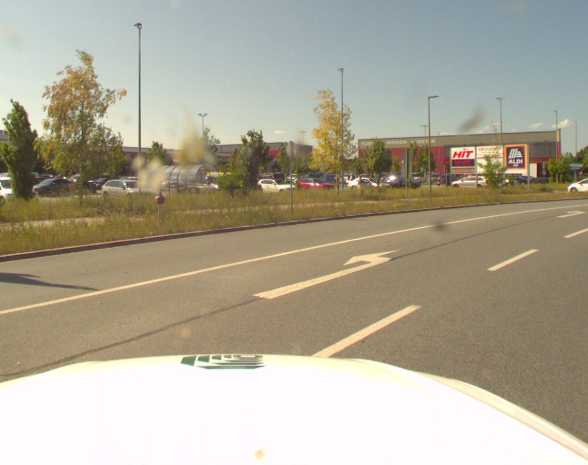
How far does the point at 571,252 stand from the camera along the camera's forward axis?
1056 cm

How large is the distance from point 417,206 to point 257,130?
14539 mm

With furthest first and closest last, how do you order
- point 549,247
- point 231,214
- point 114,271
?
point 231,214 → point 549,247 → point 114,271

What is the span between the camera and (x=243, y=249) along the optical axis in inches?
401

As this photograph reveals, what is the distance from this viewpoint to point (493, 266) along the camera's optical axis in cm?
866

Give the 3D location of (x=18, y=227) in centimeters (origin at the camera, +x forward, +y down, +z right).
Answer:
(1144, -7, -671)

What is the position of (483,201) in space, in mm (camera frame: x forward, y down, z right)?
(29623, -1808, 10164)

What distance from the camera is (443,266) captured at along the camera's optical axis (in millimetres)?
8657

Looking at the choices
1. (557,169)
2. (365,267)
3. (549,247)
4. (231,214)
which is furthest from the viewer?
(557,169)

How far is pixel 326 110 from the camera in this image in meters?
32.1

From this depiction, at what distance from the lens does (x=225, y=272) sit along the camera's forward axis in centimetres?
787

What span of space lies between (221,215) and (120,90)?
829 centimetres

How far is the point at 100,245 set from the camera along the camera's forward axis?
1057cm

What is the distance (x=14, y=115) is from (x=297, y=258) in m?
18.8

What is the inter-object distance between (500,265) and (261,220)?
8.11 meters

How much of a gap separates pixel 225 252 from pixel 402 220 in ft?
29.2

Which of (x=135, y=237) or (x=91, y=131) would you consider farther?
(x=91, y=131)

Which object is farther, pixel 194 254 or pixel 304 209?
pixel 304 209

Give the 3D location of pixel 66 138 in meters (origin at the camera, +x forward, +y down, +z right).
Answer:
(17.72, -3.46, -8.64)

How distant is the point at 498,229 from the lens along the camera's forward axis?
46.8 feet

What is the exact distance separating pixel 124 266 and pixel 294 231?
6139mm

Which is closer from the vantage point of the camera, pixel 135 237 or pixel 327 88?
pixel 135 237

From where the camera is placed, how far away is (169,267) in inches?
317
